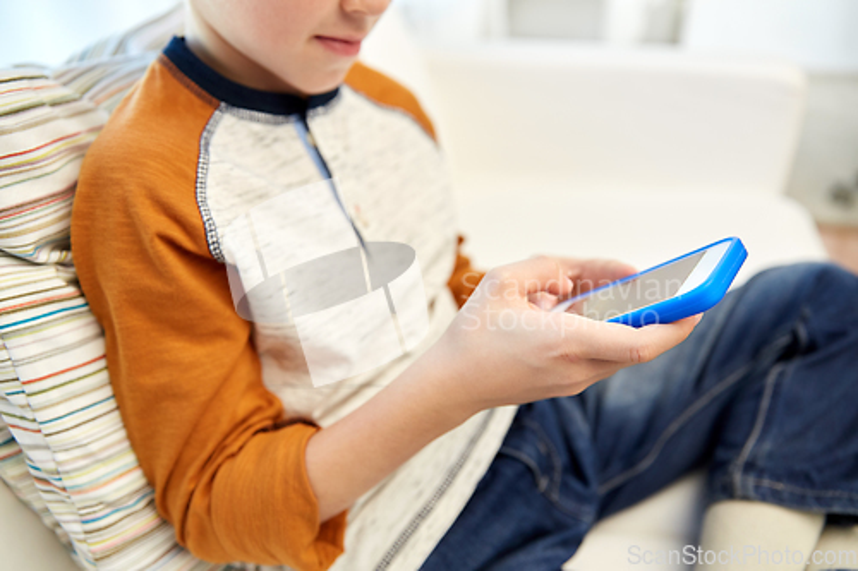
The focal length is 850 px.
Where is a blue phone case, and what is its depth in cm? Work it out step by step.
Location: (692, 297)
Opposite edges: (608, 321), (747, 256)
Apparent size = √((747 − 608)² + (321 − 256)²) = 153 px
True size ≈ 7.4 cm
Distance = focal length × true size ÷ apparent size = 850 × 7.4 ÷ 153 = 41.1 cm
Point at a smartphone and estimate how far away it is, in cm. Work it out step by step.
Location: (664, 288)
Opposite edges: (551, 309), (743, 263)
Apparent size = √((743 − 551)² + (309 − 263)²) = 197 px
True size ≈ 10.1 cm
Distance = focal length × true size ÷ apparent size = 850 × 10.1 ÷ 197 = 43.6 cm
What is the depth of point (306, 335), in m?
0.528
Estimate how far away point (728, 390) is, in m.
0.652
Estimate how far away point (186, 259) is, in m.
0.496
